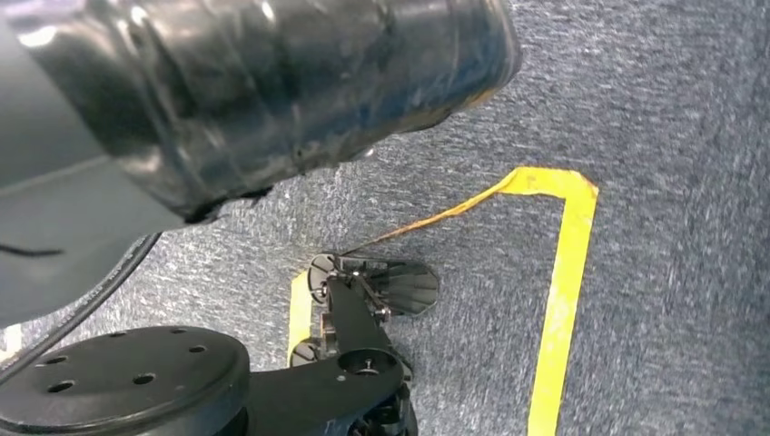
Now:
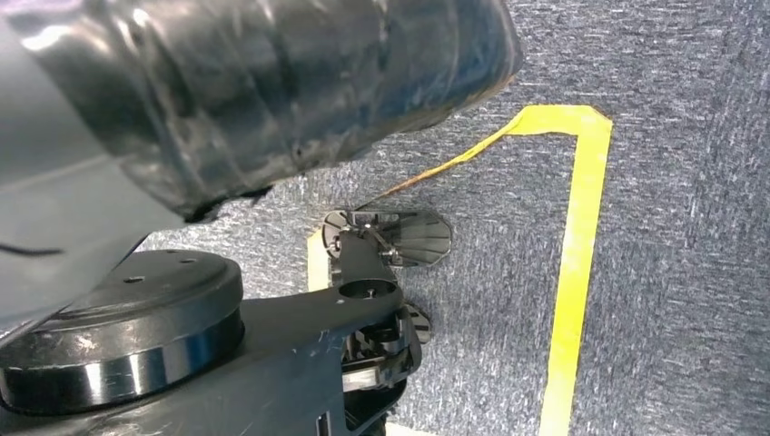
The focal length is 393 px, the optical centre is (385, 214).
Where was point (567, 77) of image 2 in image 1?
[557, 143]
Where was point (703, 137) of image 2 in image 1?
[681, 210]
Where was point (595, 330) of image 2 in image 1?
[575, 389]
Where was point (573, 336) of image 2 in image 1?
[554, 394]
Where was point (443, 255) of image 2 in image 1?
[429, 306]
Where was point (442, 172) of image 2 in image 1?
[433, 223]
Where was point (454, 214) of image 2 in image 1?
[442, 266]
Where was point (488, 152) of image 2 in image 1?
[478, 207]
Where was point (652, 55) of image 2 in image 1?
[636, 130]
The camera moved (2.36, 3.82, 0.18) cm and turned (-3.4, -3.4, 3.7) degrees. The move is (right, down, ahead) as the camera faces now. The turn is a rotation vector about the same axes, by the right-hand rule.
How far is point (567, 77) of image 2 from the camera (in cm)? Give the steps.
Match in image 1: (557, 143)
Lens distortion: small
Corrected for the turn = (557, 143) rotated by (3.4, 3.4, -3.7) degrees = (582, 104)
Shift in y = 104 - 77 = 27 px
Pixels from centre = 104 - 214 = -110 px
Depth = (focal length * move down - pixels from centre * move ahead) / shift = (393 * 3.82 - (-110) * 0.18) / 27 = (1501.26 - (-19.8)) / 27 = 1521.06 / 27 = 56.3 cm
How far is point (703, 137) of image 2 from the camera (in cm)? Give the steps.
Match in image 1: (681, 210)
Lens distortion: small
Corrected for the turn = (681, 210) rotated by (3.4, 3.4, -3.7) degrees = (719, 165)
Shift in y = 165 - 137 = 28 px
Pixels from centre = 165 - 214 = -49 px
Depth = (focal length * move down - pixels from centre * move ahead) / shift = (393 * 3.82 - (-49) * 0.18) / 28 = (1501.26 - (-8.82)) / 28 = 1510.08 / 28 = 53.9 cm
